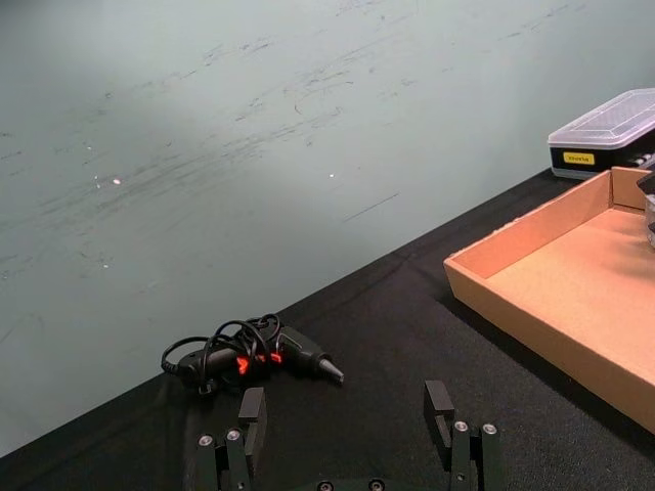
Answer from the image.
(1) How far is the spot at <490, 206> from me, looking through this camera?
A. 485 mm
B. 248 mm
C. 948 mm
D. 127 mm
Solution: A.
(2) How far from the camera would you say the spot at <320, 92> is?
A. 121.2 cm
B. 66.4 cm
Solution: B.
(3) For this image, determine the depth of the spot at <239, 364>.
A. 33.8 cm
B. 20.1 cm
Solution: A.
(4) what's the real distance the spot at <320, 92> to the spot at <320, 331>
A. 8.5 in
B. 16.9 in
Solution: B.
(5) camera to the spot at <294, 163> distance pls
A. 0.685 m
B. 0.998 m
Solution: A.
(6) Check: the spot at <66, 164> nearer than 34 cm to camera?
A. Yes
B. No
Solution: B.
